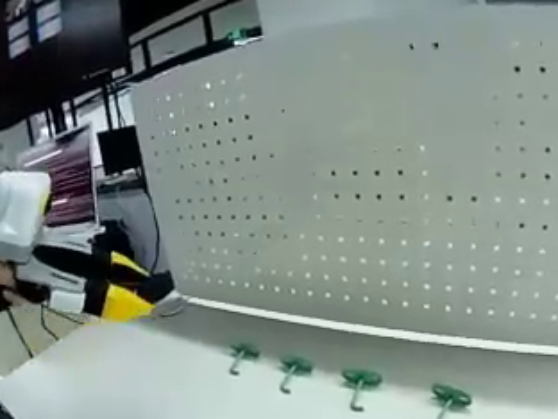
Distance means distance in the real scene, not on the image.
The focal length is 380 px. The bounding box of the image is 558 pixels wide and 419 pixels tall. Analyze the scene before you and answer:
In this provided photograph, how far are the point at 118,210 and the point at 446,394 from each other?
2.622m

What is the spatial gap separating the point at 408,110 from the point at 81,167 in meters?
0.701

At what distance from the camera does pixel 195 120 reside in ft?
1.621

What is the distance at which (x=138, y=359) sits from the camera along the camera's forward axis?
1.539 feet

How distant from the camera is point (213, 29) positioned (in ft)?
12.829

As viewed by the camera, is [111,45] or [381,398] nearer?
[381,398]

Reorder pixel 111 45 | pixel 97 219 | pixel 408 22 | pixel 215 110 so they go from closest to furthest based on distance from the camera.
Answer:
pixel 408 22, pixel 215 110, pixel 111 45, pixel 97 219

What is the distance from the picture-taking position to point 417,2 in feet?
7.773

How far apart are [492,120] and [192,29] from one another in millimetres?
4450

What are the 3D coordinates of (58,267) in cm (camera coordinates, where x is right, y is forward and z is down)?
(-20.7, 31.0, 4.9)

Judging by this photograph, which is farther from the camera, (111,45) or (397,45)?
(111,45)

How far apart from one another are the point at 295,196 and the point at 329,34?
0.626 ft

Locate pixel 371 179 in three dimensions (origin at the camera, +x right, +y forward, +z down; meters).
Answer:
(0.098, 0.396, -0.033)

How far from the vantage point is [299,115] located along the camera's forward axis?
41.6cm

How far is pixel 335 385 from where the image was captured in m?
0.368

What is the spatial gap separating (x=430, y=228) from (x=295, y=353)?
217 millimetres

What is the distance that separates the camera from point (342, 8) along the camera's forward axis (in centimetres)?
254.3

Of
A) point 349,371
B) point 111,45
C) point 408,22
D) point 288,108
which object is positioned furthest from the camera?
point 111,45

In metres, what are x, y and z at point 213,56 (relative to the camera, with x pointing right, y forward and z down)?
(-0.081, 0.449, -0.196)

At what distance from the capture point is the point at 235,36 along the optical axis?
379.4 centimetres

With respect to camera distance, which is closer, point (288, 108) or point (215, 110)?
point (288, 108)

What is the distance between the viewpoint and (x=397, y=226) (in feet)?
1.293

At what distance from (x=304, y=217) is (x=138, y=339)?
12.37 inches
